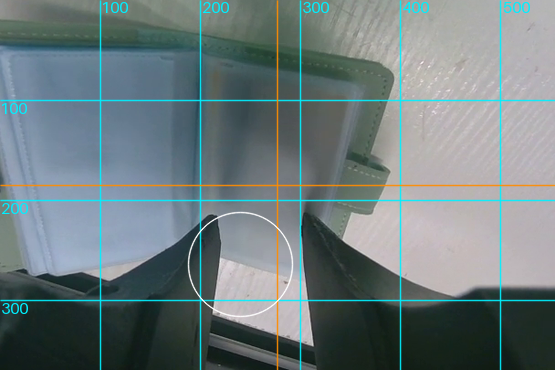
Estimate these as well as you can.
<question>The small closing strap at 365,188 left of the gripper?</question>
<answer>No</answer>
